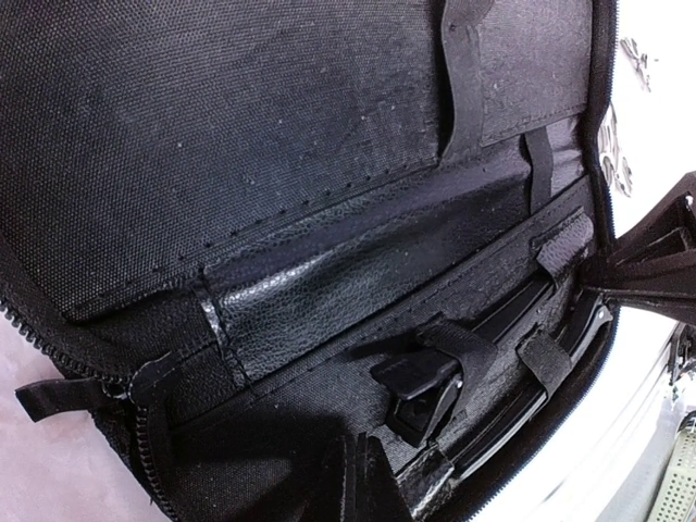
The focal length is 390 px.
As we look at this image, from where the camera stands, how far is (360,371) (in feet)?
0.315

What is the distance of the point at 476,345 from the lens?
0.330 ft

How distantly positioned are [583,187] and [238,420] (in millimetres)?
173

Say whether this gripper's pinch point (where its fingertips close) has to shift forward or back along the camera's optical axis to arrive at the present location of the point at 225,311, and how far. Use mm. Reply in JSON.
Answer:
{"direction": "back", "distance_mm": 20}

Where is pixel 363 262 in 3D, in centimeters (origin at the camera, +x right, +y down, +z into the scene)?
(0.4, 0.0, 9.2)

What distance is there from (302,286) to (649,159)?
32.9 centimetres

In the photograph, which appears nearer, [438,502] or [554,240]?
[438,502]

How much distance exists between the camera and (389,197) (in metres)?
0.093

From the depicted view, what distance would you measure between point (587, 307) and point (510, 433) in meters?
0.068

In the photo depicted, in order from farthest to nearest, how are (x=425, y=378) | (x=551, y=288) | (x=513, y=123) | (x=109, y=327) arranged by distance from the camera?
(x=551, y=288) > (x=513, y=123) > (x=425, y=378) > (x=109, y=327)

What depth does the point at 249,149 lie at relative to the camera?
0.223 ft

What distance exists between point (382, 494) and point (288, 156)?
0.069 metres

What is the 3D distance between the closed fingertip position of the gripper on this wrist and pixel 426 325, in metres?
0.040

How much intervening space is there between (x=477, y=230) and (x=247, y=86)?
81 millimetres

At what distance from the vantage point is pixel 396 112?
84 mm

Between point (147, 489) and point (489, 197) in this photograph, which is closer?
point (147, 489)

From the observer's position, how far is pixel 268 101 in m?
0.066

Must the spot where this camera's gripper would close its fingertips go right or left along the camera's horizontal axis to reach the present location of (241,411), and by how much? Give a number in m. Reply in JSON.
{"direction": "left", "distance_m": 0.025}

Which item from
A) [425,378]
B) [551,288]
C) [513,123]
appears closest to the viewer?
[425,378]

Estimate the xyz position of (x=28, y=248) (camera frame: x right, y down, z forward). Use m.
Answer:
(-0.053, -0.002, 0.048)

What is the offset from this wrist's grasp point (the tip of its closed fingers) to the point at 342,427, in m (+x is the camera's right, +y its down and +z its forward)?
(-0.003, -0.007, 0.001)

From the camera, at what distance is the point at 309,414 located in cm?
8.9

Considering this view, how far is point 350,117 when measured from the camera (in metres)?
0.078

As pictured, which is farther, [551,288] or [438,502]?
[551,288]

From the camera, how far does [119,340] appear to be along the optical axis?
0.200ft

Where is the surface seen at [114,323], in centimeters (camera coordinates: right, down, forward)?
(-4.3, 1.1, 6.1)

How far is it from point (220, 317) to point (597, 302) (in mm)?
153
